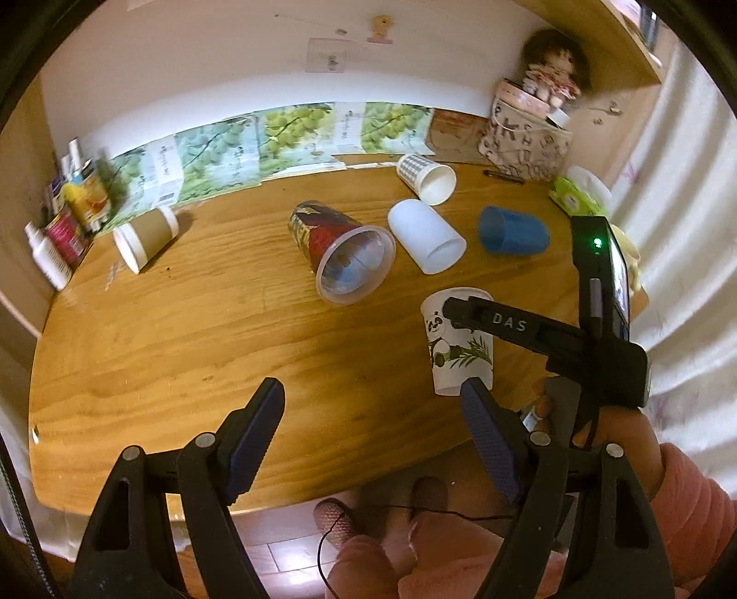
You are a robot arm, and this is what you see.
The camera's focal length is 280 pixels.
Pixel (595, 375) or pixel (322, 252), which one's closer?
Closer: pixel (595, 375)
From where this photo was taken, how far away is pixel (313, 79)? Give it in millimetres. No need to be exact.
Roughly 374mm.
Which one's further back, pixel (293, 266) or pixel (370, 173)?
I'd go with pixel (370, 173).
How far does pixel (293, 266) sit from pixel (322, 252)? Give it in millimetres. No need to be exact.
Best guess: 93mm.
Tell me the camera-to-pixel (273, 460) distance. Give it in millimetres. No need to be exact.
That's 206mm.
